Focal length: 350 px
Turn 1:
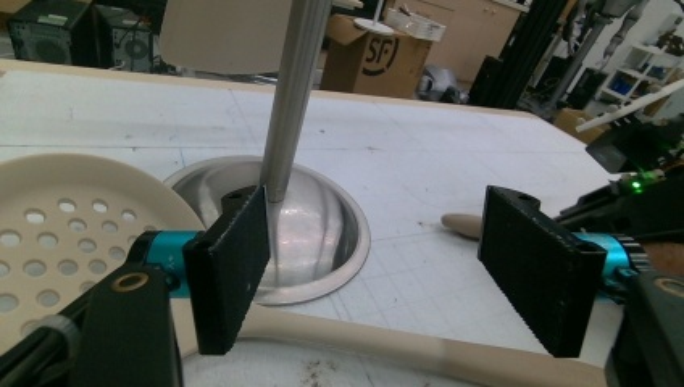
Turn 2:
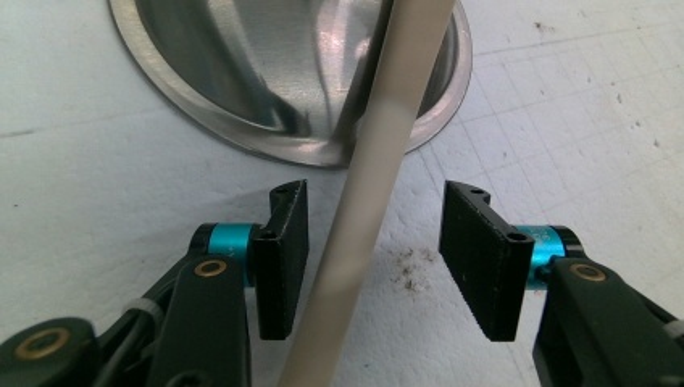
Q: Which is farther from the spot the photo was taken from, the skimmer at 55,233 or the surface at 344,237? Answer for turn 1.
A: surface at 344,237
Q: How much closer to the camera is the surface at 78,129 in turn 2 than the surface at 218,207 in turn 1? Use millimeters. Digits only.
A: 133
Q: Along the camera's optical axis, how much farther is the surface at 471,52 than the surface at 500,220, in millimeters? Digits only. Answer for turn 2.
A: 87
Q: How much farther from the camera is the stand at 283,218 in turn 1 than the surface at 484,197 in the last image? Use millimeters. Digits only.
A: 153
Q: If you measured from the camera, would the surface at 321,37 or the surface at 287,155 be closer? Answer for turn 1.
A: surface at 321,37
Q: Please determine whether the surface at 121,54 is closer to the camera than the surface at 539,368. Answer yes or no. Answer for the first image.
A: No.
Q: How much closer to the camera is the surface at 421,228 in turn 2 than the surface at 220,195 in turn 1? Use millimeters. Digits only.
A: 118
